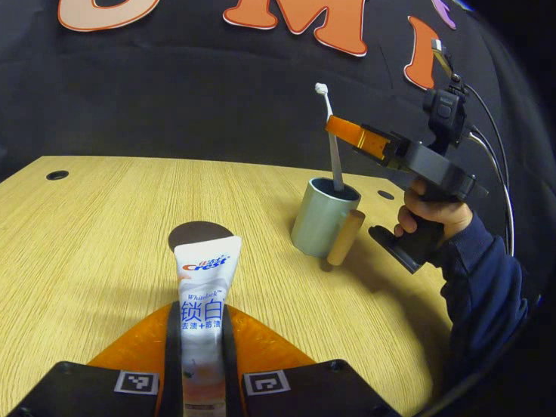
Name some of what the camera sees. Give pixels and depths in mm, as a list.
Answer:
- cup [322, 217]: 346 mm
- desk [20, 274]: 162 mm
- dark round coaster [196, 232]: 360 mm

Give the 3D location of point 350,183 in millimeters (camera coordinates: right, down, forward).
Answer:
(226, -84, 720)

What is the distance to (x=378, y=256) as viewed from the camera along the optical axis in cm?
42.1

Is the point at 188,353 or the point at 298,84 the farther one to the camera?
the point at 298,84

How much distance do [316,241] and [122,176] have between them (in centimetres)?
44.3

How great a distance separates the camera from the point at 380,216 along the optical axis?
57.5 cm

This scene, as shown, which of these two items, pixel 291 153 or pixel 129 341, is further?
pixel 291 153

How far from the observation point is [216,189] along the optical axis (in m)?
0.513

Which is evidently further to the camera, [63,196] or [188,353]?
[63,196]

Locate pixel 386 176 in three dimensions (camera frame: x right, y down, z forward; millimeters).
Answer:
(421, -129, 850)

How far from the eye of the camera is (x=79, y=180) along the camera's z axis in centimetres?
40.0

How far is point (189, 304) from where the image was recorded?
4.44 inches

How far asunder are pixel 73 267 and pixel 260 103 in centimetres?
56.7

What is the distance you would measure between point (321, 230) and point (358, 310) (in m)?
0.143

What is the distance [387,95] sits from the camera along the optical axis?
1.960ft

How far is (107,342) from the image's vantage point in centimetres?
15.8

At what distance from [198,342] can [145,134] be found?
0.597m

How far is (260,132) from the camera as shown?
62.1cm
